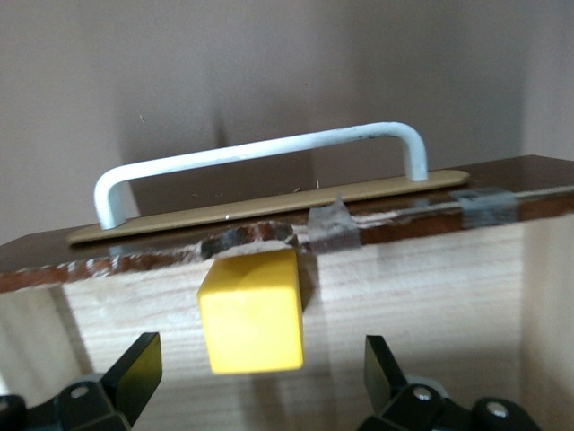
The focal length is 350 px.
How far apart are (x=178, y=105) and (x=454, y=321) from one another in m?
0.275

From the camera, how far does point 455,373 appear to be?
9.42 inches

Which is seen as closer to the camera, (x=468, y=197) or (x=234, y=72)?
(x=468, y=197)

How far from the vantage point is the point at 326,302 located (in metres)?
0.225

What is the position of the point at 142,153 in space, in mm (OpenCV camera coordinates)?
(-136, -58, 319)

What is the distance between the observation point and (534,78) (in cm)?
28.9

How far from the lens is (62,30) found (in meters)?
0.288

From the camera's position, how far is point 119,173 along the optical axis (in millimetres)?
170

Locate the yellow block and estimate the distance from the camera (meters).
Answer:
[252, 310], 0.177 meters

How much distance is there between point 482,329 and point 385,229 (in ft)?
0.491

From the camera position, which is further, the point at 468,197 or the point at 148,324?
the point at 148,324

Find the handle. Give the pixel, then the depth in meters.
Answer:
[259,153], 0.161 meters

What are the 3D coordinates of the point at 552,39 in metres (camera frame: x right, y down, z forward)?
(0.213, -0.143, 0.280)

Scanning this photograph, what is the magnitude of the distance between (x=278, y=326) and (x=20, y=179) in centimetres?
30.9

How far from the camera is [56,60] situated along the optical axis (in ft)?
0.970

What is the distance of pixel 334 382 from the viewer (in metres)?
0.245

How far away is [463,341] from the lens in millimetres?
231

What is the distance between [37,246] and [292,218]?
5.61 inches
